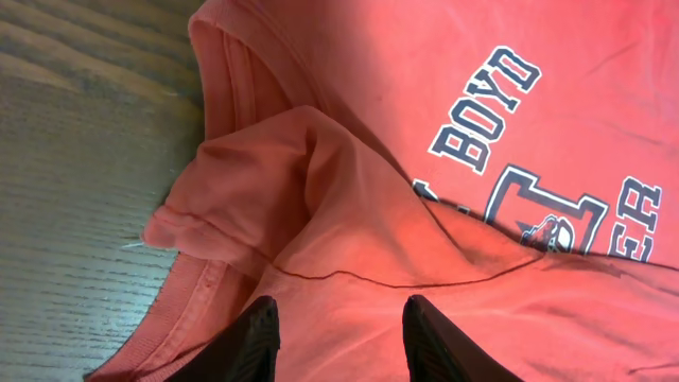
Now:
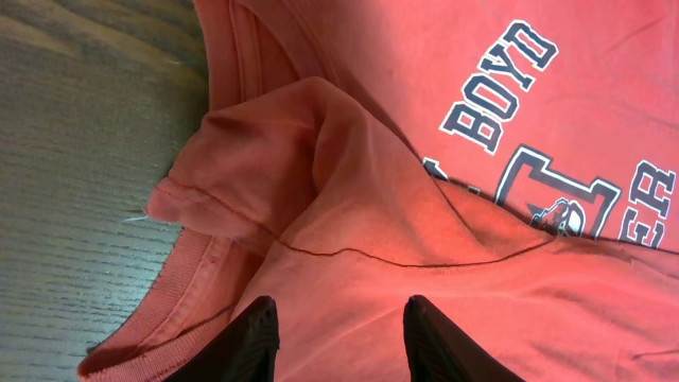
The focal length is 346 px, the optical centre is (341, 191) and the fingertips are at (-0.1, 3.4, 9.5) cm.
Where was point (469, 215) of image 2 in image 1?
[458, 235]
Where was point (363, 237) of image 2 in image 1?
[354, 259]
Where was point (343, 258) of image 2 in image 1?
[335, 280]
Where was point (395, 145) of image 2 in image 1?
[384, 169]
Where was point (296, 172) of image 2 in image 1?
[289, 197]
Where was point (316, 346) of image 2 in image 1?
[311, 367]
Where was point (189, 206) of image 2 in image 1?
[185, 232]
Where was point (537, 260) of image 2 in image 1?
[527, 277]
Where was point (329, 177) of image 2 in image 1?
[320, 202]
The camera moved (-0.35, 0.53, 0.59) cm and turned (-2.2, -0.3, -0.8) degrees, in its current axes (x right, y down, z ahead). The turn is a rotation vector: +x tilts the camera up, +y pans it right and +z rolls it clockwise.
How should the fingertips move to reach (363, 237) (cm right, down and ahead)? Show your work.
Match in image 1: (354, 259)
Lens distortion: small
With the camera's turn undone = (354, 259) rotated by (2.2, 0.3, 0.8) degrees = (355, 245)
Disparity in x = 355 - 363 = -8 px, too small to triangulate
Estimated depth ~ 16.2 cm
Right of the camera = (x - centre x) * depth / focal length = (363 - 341) * 16.2 / 346 = 1.0 cm
Down from the camera = (y - centre y) * depth / focal length = (237 - 191) * 16.2 / 346 = 2.2 cm
Offset = (right, down, depth) - fingertips = (1.0, 2.2, 16.2) - (-0.1, 3.4, 9.5) = (1.1, -1.2, 6.7) cm
Would the fingertips close on that exact spot? no
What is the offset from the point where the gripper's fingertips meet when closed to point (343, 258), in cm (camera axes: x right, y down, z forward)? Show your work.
Match in image 1: (335, 280)
Lens distortion: small
With the camera's turn undone = (335, 280) rotated by (2.2, 0.3, 0.8) degrees = (336, 266)
Disparity in y = 266 - 258 = 8 px, too small to triangulate
Estimated depth ~ 16.1 cm
Right of the camera = (x - centre x) * depth / focal length = (343 - 341) * 16.1 / 346 = 0.1 cm
Down from the camera = (y - centre y) * depth / focal length = (258 - 191) * 16.1 / 346 = 3.1 cm
Offset = (right, down, depth) - fingertips = (0.1, 3.1, 16.1) - (-0.1, 3.4, 9.5) = (0.2, -0.3, 6.6) cm
Would the fingertips close on that exact spot? no
